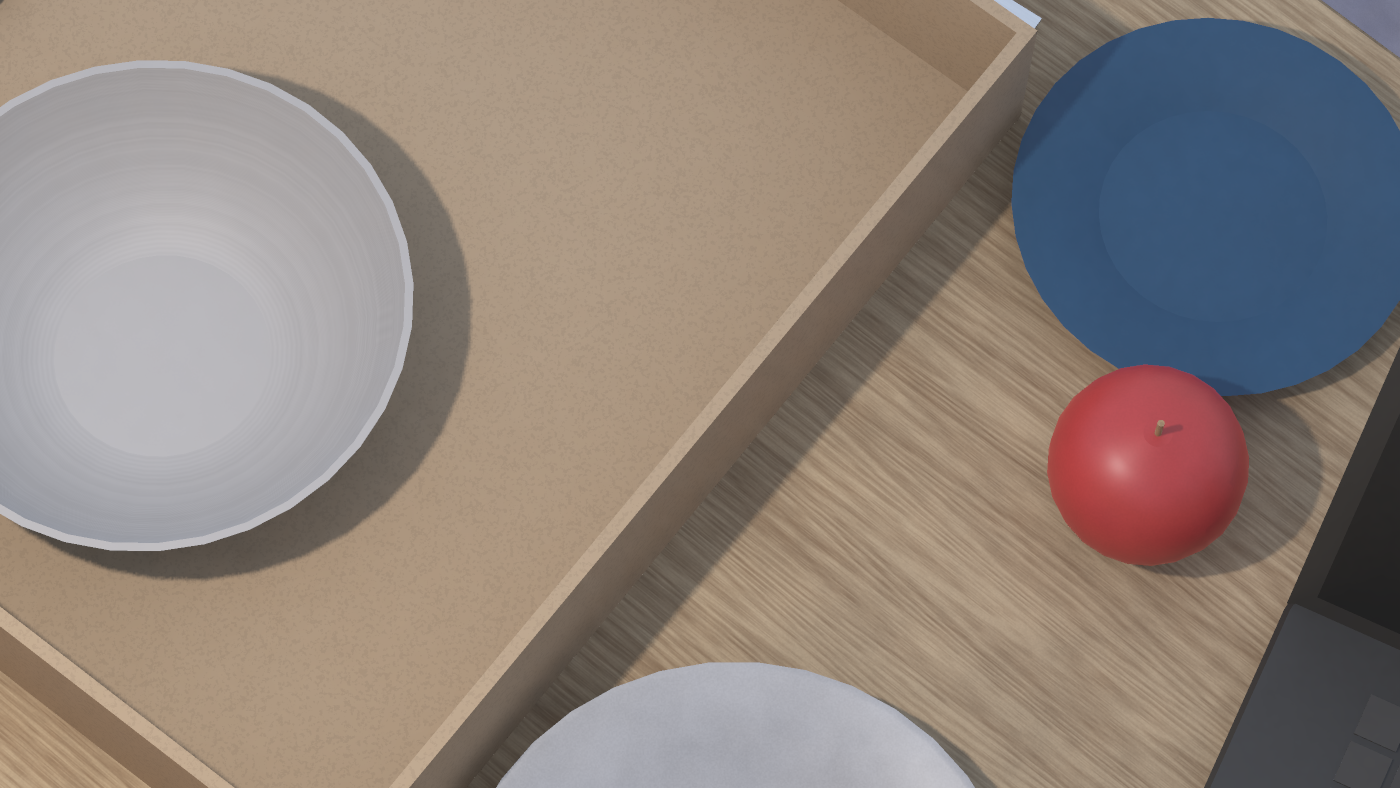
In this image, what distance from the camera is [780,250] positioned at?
171.4 centimetres

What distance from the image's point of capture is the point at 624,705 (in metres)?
1.631

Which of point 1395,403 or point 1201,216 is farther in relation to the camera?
point 1201,216

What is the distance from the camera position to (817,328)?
5.460ft

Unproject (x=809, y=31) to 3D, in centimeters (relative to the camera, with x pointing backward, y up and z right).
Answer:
(-174.6, 13.7, 4.1)

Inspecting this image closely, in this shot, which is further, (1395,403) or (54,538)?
(54,538)

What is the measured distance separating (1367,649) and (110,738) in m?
0.446

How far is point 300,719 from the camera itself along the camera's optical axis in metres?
1.647

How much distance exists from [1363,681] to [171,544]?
1.392 ft

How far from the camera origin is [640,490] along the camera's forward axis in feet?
5.259

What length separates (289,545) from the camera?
1.670 metres

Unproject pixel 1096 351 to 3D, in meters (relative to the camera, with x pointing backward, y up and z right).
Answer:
(-1.689, 0.015, 0.144)

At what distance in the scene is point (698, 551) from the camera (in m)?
1.675

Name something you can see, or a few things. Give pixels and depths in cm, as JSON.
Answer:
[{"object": "plate", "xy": [1213, 204], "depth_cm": 172.2}]

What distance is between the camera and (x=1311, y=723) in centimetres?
164.3

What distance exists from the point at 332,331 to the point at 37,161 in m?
0.124

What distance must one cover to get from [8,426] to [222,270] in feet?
0.325
